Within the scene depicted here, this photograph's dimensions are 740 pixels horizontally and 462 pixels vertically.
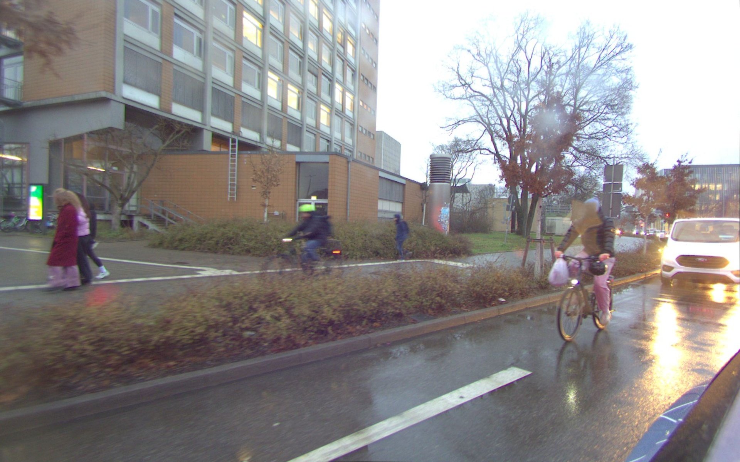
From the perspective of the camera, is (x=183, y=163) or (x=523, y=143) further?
(x=183, y=163)

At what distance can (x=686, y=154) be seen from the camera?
25975 mm

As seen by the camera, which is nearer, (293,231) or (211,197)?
(293,231)

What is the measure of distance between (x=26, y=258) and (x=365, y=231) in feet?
33.8

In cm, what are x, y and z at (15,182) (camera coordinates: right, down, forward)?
(-2377, -287, 2601)

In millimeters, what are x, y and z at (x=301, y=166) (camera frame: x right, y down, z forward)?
(-3814, -3517, 23140)

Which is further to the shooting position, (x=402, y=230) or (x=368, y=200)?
(x=368, y=200)

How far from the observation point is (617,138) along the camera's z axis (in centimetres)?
2892

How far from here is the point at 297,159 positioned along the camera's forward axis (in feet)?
72.9

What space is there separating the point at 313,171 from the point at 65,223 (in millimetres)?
18285

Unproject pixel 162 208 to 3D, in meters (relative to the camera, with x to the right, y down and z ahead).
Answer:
(-13.09, -1.14, 24.67)

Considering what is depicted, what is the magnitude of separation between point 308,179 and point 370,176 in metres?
4.41

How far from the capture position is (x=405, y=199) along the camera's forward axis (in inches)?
1286

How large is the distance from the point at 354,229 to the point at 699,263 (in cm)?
1038

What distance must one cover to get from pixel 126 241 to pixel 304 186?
32.0 ft

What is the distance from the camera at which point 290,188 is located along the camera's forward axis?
2242 cm

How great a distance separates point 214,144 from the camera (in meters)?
32.4

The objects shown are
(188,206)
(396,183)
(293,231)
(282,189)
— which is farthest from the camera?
(396,183)

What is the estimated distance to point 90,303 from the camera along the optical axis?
737 cm

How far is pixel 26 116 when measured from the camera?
24.5 meters

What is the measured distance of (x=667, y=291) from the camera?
954cm

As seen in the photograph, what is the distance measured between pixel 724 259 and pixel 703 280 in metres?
0.81

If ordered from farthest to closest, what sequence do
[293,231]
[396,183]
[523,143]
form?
[396,183]
[523,143]
[293,231]
